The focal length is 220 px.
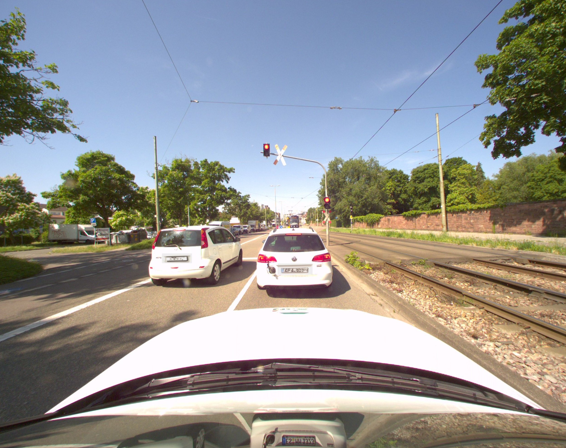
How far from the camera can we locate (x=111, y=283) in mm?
6333

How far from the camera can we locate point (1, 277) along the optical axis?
788 cm

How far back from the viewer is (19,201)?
2962 centimetres

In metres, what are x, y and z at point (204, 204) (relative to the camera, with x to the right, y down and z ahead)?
(-11.77, -2.86, 33.67)

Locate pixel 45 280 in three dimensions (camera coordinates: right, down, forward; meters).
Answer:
(-8.25, 1.94, 7.88)

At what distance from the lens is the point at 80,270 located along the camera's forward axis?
9.73m

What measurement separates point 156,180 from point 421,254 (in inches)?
913

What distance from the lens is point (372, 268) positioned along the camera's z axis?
24.0 ft

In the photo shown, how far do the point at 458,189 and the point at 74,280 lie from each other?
286ft

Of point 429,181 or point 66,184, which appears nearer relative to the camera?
point 66,184

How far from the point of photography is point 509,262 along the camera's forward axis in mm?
7450

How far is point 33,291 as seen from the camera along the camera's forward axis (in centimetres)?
609

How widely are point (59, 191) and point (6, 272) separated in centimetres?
1684

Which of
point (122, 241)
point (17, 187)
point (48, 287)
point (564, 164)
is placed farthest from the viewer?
point (17, 187)

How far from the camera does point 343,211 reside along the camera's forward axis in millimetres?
52239

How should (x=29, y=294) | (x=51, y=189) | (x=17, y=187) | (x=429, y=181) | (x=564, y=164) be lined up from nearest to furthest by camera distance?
(x=29, y=294) → (x=564, y=164) → (x=51, y=189) → (x=17, y=187) → (x=429, y=181)

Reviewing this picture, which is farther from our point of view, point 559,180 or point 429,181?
point 429,181

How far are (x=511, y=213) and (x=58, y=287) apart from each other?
2290 centimetres

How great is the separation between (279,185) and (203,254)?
146ft

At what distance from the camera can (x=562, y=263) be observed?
20.2 feet

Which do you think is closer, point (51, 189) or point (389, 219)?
point (51, 189)

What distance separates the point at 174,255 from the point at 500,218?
20.2 m

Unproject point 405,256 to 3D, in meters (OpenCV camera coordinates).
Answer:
(4.65, 1.21, 8.27)
